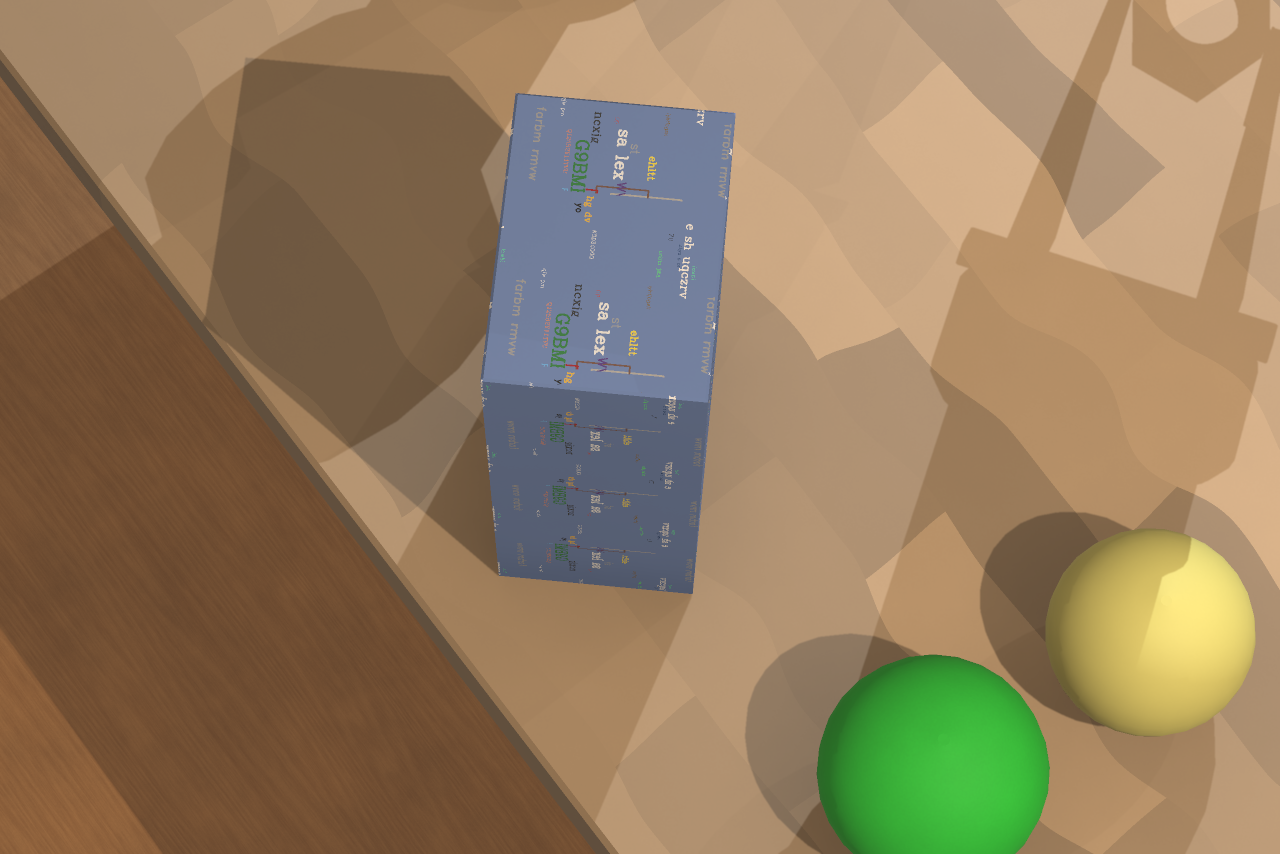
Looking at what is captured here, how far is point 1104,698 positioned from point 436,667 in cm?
74.0

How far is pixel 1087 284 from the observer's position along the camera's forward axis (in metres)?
1.144

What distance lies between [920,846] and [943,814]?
0.013 m

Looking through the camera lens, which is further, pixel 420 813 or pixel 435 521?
pixel 420 813

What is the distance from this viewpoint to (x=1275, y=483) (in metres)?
1.119

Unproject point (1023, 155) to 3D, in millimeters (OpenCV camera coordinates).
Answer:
(134, -95, 1162)

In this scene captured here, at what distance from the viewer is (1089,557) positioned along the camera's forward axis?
3.464ft

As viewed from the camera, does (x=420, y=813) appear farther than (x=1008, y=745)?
Yes

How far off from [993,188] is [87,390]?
0.765m

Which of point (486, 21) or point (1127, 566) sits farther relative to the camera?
point (486, 21)

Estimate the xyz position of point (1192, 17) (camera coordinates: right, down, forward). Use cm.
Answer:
(19.7, -14.6, 118.2)

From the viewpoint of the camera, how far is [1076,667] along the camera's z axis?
1.047 m

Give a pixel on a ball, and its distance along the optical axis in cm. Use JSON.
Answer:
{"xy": [933, 761], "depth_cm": 100.9}

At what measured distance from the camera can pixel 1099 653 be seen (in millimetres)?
1039

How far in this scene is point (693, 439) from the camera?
0.967 meters

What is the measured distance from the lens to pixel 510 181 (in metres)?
0.961

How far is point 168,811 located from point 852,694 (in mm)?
749

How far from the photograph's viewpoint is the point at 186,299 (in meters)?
1.141
